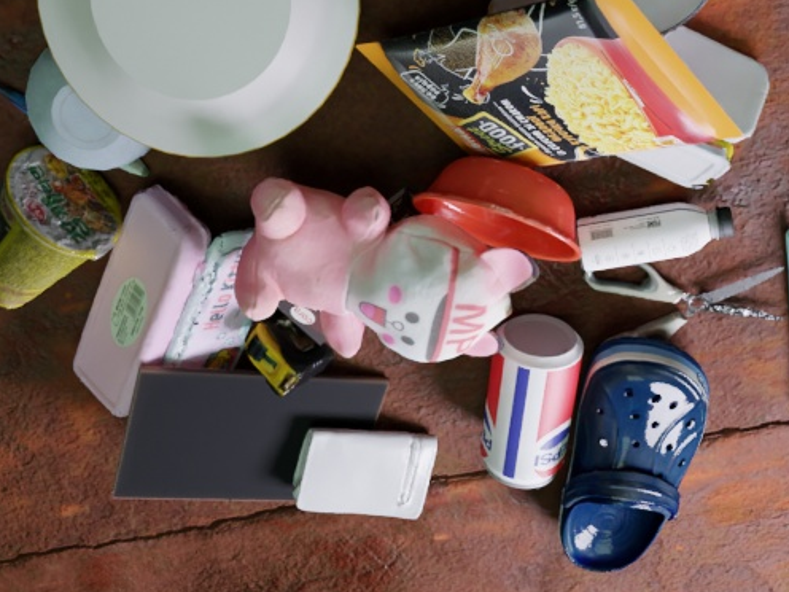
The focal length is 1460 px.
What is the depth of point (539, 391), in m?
1.143
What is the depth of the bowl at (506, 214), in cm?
106.9
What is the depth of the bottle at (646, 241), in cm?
110.0
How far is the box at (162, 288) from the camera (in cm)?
117.9
